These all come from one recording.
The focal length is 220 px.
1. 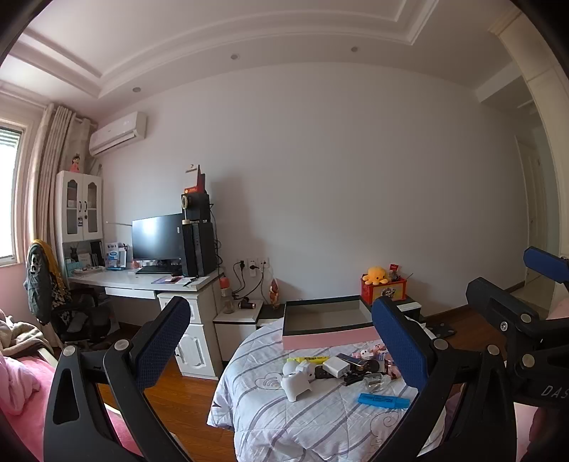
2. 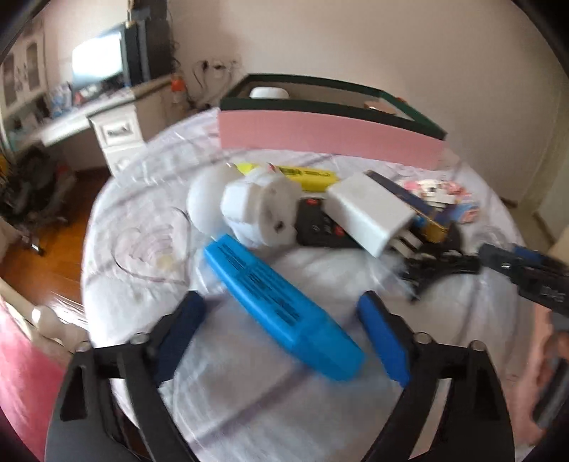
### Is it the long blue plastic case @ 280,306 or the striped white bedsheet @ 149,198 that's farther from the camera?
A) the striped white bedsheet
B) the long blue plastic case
A)

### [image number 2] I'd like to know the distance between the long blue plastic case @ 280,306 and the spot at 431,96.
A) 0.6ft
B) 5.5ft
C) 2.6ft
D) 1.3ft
B)

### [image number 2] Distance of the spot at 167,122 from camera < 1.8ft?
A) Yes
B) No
B)

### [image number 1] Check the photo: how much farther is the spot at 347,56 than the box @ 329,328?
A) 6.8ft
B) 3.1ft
B)

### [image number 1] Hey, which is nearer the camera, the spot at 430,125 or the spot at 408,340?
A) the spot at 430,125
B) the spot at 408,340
B)

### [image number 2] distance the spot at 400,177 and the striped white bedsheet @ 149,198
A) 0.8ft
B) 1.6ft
A)

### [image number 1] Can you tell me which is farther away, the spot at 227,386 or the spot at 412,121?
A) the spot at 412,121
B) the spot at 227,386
A)

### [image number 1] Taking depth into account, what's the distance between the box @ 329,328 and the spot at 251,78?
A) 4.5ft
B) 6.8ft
B)

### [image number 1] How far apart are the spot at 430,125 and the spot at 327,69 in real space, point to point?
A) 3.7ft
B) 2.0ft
A)

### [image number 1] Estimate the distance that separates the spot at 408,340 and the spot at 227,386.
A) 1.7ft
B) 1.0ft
A)

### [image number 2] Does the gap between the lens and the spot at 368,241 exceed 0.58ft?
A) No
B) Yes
A)

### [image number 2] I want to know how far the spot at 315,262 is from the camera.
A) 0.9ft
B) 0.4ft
B)

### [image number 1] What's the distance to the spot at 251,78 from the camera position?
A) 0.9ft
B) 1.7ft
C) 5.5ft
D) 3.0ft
C)

